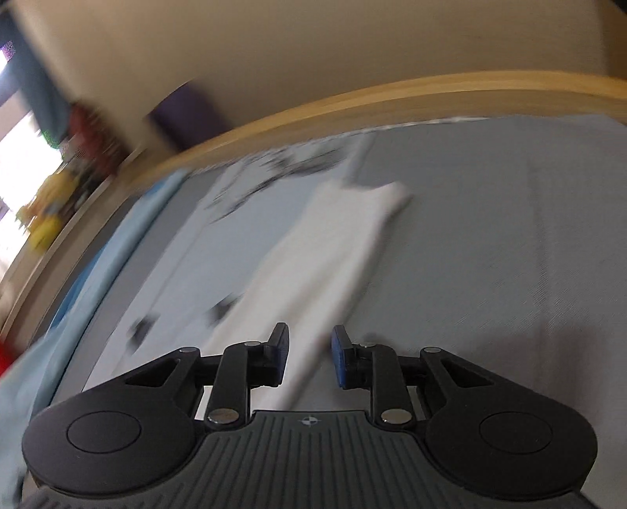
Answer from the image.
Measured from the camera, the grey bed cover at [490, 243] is 0.18 metres away.
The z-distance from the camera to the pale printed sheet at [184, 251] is 0.42 metres.
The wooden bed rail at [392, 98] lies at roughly 0.33 metres from the camera.
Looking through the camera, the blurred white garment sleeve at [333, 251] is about 0.26 metres away.
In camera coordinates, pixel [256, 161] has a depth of 0.50 metres.
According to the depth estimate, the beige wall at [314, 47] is 0.65 metres from the camera.
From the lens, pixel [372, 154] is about 0.33 metres away.
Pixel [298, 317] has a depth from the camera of 0.23 metres.
